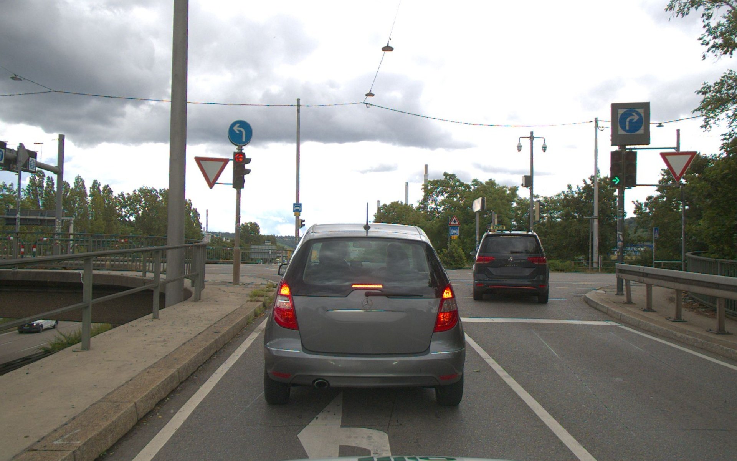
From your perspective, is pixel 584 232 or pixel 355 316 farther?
pixel 584 232

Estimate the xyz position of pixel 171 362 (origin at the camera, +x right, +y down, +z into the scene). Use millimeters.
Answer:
(-2017, 1288, 6171)

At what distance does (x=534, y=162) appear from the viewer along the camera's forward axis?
97.1ft

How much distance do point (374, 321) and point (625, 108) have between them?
12.6 metres

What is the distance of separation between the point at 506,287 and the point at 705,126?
1104cm

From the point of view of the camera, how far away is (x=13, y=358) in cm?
4300

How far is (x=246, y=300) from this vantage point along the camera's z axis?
1189 centimetres

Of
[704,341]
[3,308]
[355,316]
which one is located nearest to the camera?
[355,316]

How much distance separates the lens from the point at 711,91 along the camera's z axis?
1938 centimetres

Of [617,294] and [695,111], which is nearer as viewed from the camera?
[617,294]

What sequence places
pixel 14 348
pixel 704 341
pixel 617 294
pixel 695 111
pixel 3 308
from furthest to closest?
pixel 14 348 > pixel 695 111 > pixel 3 308 > pixel 617 294 > pixel 704 341

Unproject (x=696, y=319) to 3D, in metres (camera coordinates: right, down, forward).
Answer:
(5.54, 1.51, 10.69)

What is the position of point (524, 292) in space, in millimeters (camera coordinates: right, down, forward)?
(3457, 1441, 14312)

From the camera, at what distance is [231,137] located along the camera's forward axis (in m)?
15.2

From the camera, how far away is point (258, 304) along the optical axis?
11338 mm

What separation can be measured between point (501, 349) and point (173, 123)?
23.5 feet

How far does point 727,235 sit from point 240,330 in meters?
12.0

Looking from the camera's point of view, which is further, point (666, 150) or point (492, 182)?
point (492, 182)

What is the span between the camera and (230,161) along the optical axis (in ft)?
49.8

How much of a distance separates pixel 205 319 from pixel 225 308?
56.2 inches

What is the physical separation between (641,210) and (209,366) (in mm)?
52069

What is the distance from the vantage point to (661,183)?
46.8 m

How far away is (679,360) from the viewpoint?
25.3ft
